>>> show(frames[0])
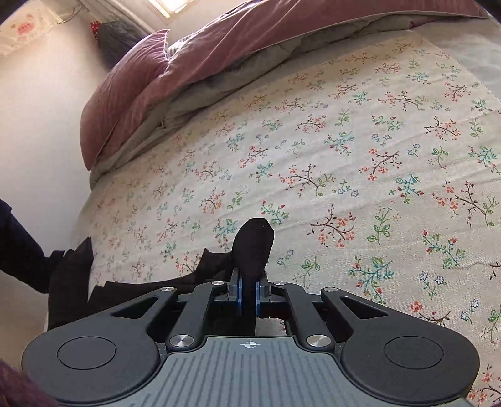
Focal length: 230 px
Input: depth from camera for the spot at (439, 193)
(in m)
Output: 0.194m.
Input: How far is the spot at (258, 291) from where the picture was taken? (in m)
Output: 0.099m.
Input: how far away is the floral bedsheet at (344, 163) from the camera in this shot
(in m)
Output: 0.287m.
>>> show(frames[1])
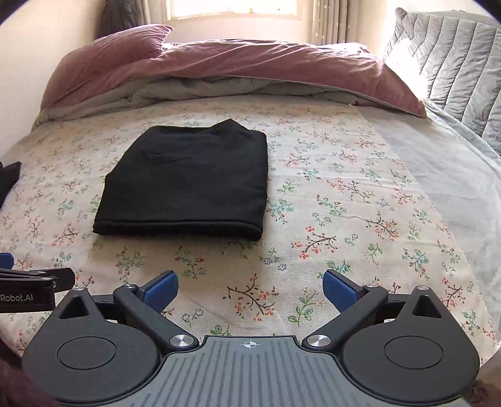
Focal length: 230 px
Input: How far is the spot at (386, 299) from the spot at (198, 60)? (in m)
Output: 0.850m.
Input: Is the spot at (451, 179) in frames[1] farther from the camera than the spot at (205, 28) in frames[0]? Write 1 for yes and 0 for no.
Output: 0
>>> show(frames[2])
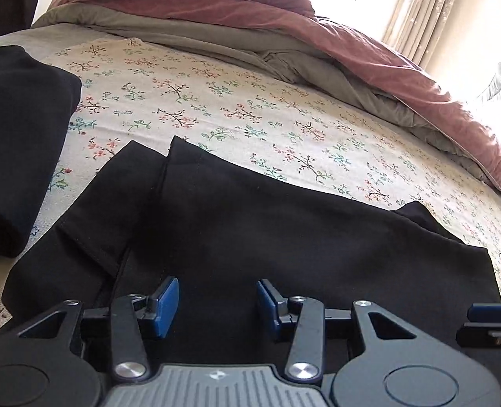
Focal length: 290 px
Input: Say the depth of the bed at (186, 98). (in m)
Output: 0.365m.
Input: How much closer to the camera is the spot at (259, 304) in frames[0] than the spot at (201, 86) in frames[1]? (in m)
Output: 0.597m.
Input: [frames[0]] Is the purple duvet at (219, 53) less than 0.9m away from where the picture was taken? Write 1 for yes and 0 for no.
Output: 1
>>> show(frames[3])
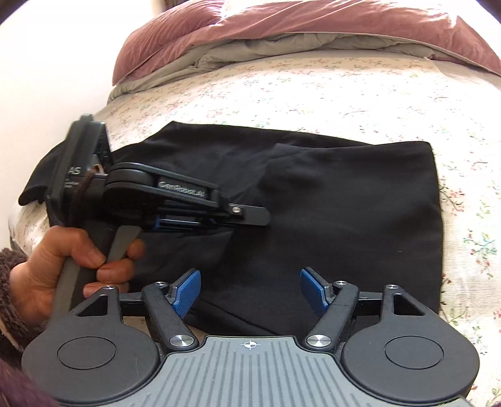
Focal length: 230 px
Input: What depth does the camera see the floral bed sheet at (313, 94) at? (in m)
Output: 0.397m.
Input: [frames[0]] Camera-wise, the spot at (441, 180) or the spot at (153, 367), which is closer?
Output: The spot at (153, 367).
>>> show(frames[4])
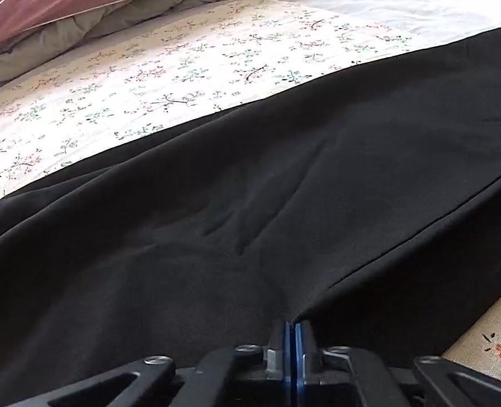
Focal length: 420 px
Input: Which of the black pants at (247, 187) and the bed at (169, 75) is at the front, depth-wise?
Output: The black pants.
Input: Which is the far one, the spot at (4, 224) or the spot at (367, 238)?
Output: The spot at (4, 224).
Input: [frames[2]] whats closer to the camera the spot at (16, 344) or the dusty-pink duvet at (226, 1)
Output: The spot at (16, 344).
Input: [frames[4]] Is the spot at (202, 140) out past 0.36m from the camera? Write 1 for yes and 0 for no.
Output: 0
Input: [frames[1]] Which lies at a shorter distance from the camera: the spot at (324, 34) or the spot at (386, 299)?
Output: The spot at (386, 299).
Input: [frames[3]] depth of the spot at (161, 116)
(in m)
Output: 0.543m.
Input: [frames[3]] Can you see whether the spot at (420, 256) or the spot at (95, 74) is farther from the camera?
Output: The spot at (95, 74).
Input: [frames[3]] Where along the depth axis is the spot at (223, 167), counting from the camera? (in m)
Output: 0.306m.
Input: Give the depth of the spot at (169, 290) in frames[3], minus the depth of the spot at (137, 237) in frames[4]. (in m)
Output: -0.132m.
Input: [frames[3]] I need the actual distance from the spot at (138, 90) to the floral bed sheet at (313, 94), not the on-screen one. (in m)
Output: 0.909m.
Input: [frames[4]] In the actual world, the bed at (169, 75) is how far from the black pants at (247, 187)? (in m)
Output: 0.264m.
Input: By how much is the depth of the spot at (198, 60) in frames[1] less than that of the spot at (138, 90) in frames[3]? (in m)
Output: 0.242m.
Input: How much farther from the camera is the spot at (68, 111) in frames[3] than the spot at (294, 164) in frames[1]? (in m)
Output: 0.749m.
